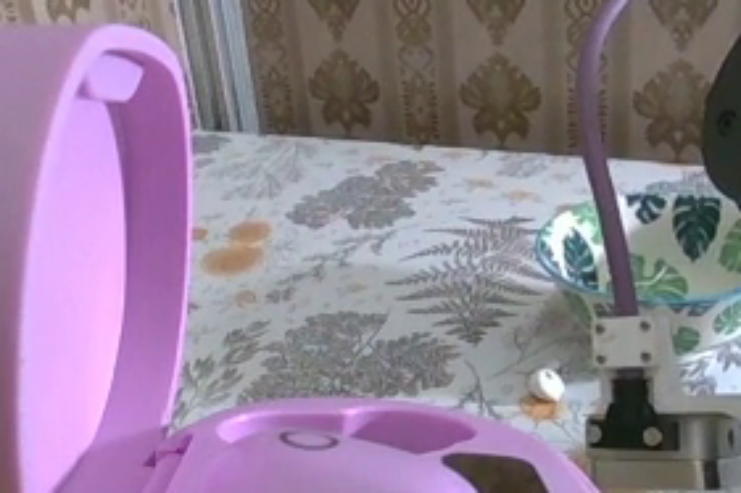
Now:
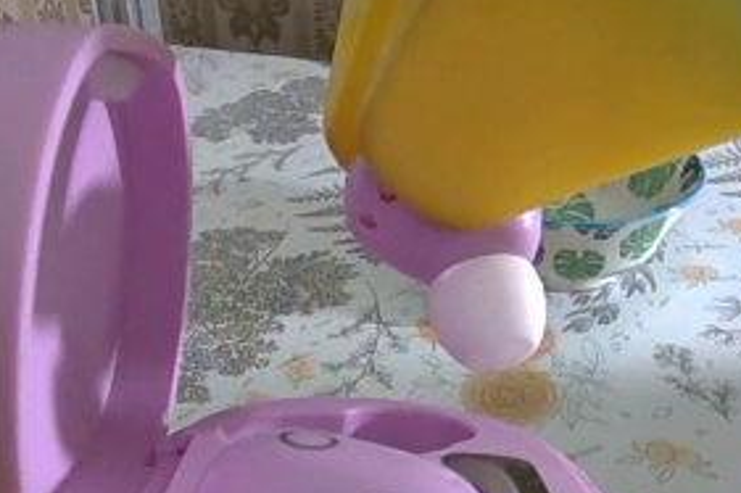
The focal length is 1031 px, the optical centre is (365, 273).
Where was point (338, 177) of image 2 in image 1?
[435, 260]
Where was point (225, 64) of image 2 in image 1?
[320, 151]
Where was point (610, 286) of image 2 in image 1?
[706, 359]
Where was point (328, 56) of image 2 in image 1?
[416, 137]
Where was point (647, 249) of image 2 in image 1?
out of view
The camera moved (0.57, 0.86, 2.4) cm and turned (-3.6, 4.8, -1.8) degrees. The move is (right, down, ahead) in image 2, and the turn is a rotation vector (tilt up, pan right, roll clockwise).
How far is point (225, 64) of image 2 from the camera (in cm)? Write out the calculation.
In image 1: (320, 151)
Lens distortion: small
With the camera's turn undone = (320, 151) rotated by (3.6, -4.8, 1.8) degrees = (237, 81)
Shift in y = 81 − 64 = 17 px
Pixels from centre = 81 − 273 = -192 px
Depth = (focal length × move down − pixels from centre × move ahead) ÷ shift = (1031 × 0.86 − (-192) × 2.4) ÷ 17 = (886.66 − (-460.8)) ÷ 17 = 1347.46 ÷ 17 = 79.3 cm
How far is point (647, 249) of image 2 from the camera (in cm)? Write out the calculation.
In image 1: out of view, so can't triangulate
Estimated depth ≈ 48.1 cm
